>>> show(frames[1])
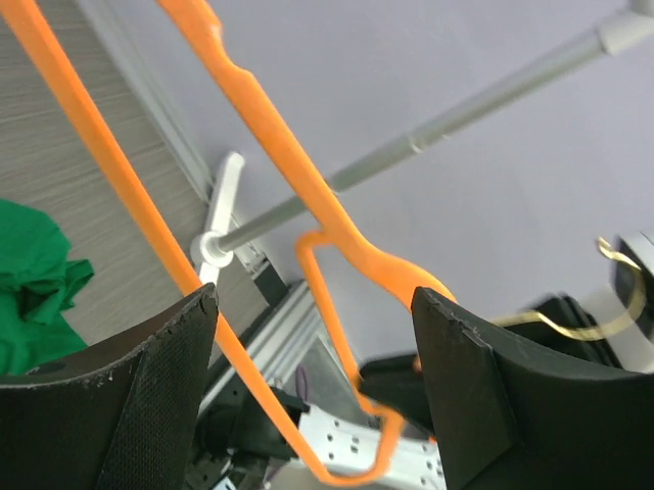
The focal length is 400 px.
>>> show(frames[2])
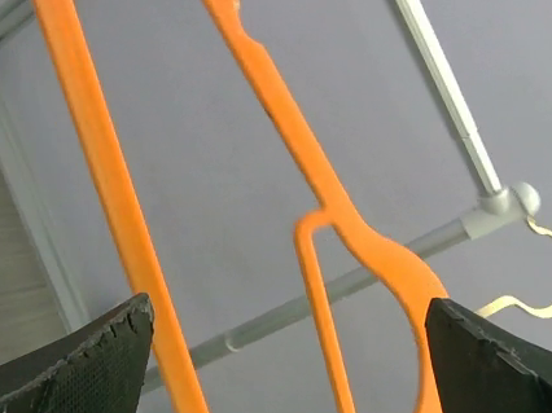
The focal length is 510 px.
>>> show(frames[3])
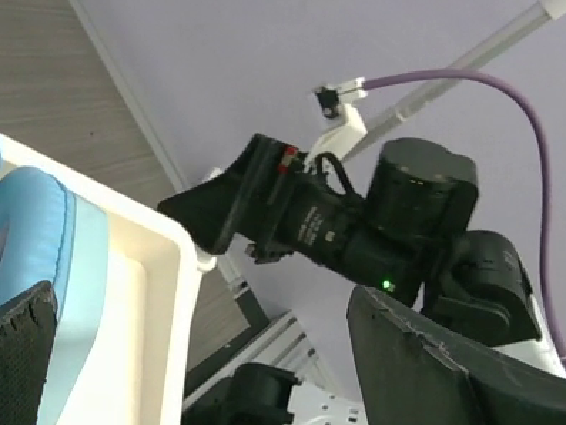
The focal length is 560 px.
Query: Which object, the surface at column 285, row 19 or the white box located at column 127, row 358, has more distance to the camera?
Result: The surface at column 285, row 19.
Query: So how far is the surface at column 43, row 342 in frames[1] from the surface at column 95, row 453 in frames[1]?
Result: 0.407 meters.
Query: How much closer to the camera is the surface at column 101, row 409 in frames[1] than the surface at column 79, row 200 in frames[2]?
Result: 0.723 meters.
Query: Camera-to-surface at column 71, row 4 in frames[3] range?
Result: 0.866 meters.
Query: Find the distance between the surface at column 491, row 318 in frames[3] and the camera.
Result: 0.400 meters.
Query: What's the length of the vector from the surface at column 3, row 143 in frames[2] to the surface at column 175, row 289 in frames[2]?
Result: 0.322 meters.
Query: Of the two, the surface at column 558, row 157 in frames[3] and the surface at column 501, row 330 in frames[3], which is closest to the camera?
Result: The surface at column 501, row 330 in frames[3].
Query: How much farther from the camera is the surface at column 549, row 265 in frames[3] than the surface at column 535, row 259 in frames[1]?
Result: 0.184 meters.
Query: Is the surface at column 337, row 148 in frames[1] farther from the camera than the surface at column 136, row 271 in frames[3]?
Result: Yes.
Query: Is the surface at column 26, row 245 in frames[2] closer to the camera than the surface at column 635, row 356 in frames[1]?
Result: No.
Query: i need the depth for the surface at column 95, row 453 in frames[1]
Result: 0.068 meters.
